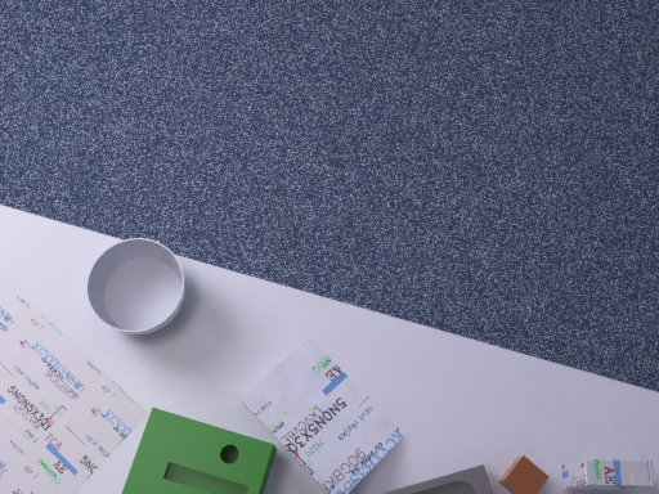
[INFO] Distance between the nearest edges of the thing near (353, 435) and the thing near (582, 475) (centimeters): 12 cm
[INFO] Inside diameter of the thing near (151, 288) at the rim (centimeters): 7 cm
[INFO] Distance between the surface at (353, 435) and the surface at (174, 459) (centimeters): 13 cm
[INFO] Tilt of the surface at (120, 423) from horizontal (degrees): 0 degrees
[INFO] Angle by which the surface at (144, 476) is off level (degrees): 0 degrees
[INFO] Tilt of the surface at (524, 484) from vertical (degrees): 89 degrees
